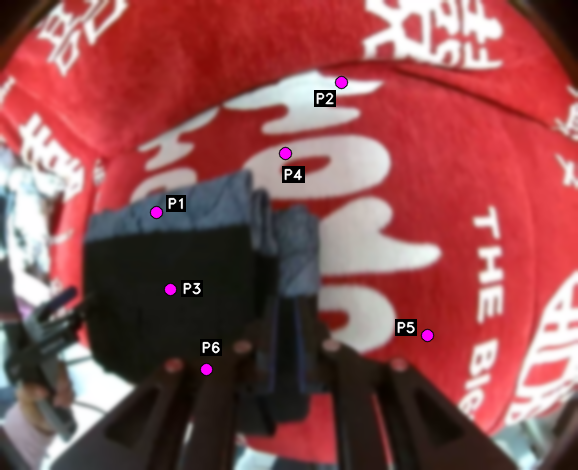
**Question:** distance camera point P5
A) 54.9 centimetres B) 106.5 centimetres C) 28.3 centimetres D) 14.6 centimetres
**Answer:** D) 14.6 centimetres

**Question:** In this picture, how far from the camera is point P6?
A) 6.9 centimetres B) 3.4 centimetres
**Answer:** A) 6.9 centimetres

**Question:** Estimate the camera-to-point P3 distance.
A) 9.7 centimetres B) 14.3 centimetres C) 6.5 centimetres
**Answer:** B) 14.3 centimetres

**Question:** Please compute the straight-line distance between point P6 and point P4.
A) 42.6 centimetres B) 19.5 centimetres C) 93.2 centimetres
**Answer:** B) 19.5 centimetres

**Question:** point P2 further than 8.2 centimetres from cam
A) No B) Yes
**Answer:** B) Yes

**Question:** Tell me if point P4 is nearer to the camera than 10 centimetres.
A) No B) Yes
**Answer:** A) No

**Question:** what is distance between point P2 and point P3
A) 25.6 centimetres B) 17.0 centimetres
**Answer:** A) 25.6 centimetres

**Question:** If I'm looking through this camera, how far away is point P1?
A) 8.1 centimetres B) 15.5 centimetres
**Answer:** B) 15.5 centimetres

